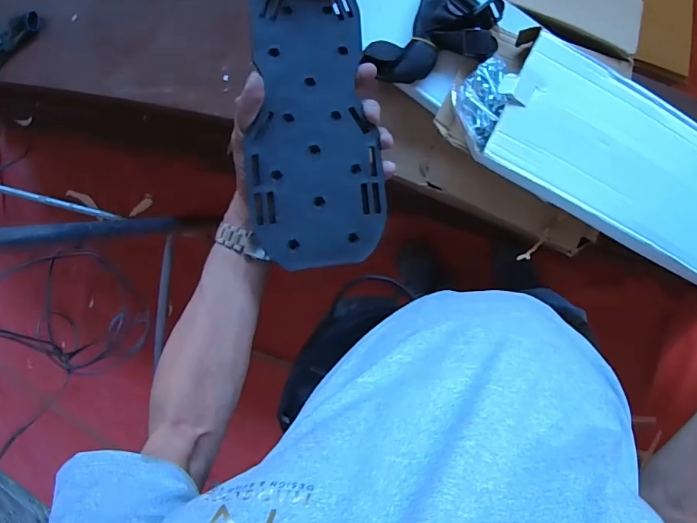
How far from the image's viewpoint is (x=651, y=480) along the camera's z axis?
350 mm

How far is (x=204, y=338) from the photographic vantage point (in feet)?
1.414

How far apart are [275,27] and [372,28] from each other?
0.395ft

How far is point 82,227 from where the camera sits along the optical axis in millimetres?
715

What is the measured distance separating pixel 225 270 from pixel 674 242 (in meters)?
0.450

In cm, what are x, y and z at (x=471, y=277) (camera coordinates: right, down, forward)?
(37.8, 5.0, 141.6)

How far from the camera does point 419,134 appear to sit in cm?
49.5

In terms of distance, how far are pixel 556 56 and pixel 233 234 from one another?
36.5 cm

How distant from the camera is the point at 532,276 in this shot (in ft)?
4.453

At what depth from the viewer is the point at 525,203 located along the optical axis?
475mm

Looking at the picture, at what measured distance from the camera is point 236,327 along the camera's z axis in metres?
0.446

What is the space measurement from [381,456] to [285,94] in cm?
31.4

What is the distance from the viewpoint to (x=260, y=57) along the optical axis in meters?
0.395

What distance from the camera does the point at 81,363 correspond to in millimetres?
784

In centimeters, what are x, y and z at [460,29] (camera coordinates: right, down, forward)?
(10.8, -23.4, 42.1)

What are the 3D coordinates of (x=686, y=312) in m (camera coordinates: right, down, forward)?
(1.106, 0.182, 1.250)
